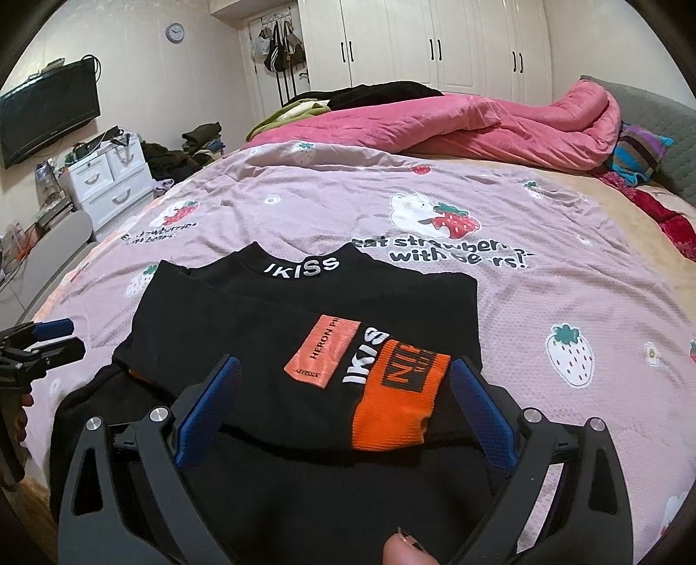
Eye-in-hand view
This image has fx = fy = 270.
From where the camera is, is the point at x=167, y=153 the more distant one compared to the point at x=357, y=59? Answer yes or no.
No
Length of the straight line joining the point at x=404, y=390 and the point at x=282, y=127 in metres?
0.993
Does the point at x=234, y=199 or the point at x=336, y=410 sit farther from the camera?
point at x=234, y=199
